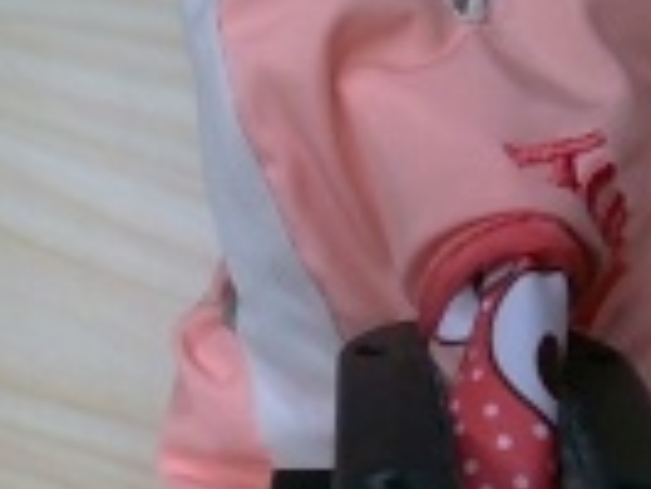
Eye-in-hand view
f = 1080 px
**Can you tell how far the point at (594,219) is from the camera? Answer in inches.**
3.8 in

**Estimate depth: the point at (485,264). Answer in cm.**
9.4 cm

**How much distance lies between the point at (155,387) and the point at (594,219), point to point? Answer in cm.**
9.4 cm

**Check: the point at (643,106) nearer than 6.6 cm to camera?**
No

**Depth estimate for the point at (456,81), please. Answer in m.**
0.098 m

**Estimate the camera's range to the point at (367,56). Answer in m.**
0.102 m

